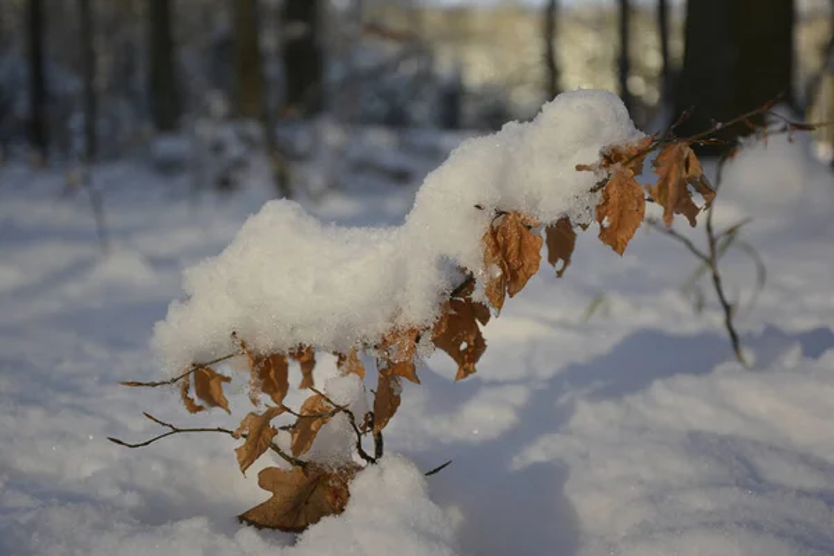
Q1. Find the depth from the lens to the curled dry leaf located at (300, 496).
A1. 687 millimetres

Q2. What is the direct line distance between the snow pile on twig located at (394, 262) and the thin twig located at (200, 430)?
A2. 157 millimetres

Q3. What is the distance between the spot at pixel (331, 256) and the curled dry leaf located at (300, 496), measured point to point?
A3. 151 millimetres

